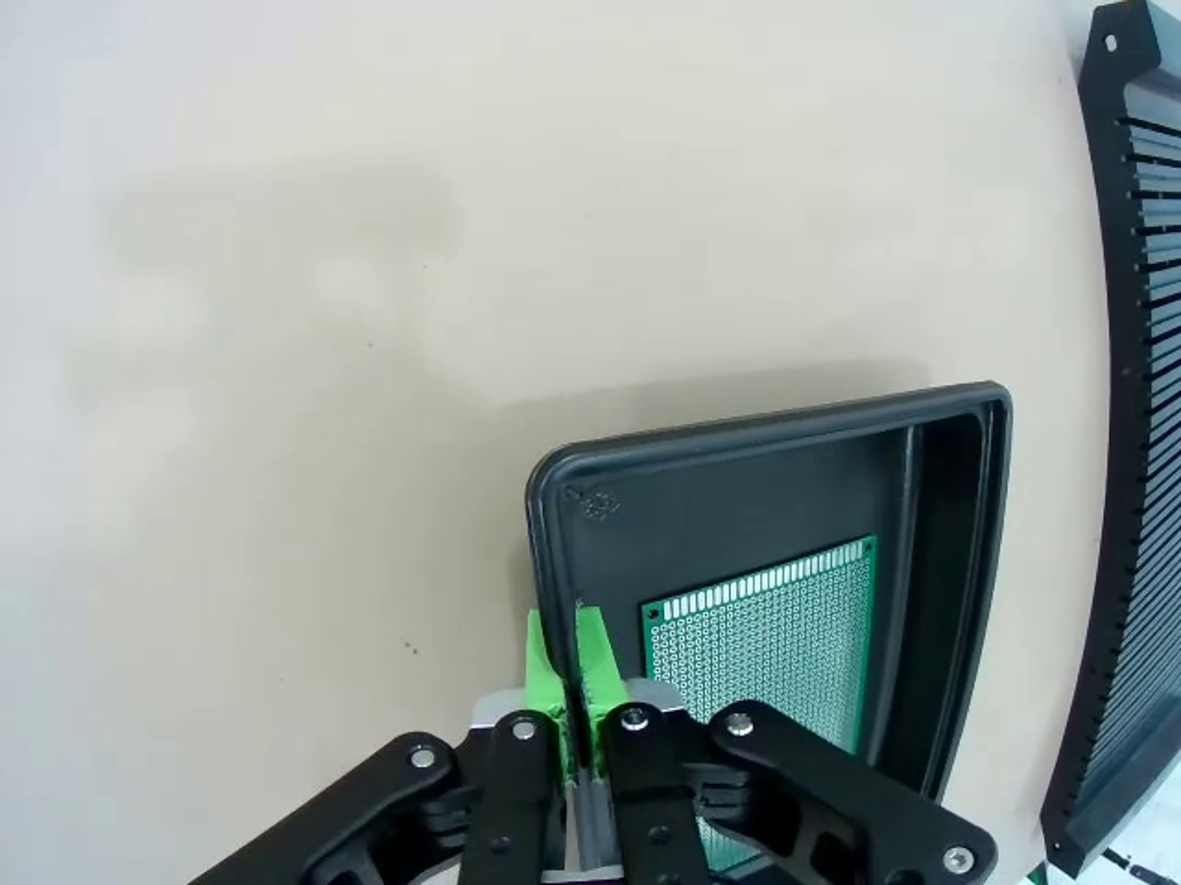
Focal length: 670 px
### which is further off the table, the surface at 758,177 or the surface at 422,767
The surface at 422,767

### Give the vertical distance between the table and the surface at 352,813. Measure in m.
0.063m

